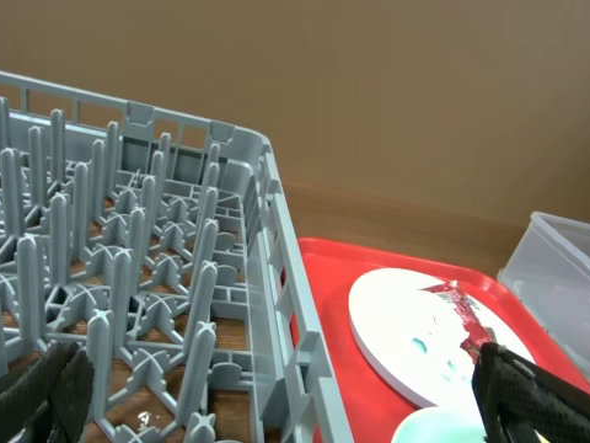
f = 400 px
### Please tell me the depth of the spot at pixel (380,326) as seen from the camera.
370 mm.

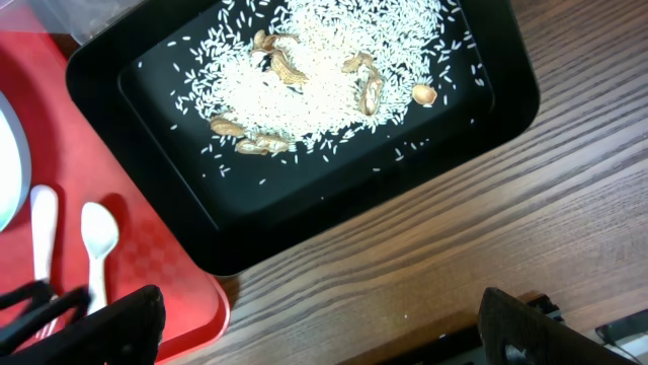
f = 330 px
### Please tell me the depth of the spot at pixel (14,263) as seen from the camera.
306 mm.

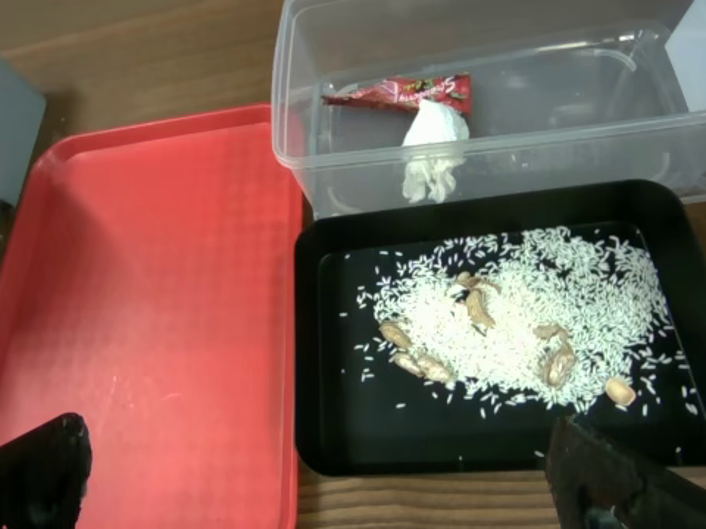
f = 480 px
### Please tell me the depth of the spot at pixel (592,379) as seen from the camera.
330 mm.

